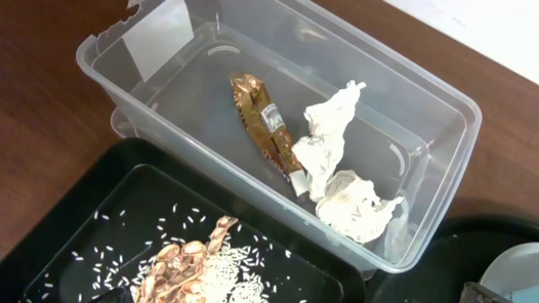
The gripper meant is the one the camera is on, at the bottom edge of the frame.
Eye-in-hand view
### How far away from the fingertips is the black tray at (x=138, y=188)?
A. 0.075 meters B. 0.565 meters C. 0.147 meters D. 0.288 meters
D

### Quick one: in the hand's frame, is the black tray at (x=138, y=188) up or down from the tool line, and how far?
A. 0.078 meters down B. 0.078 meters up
A

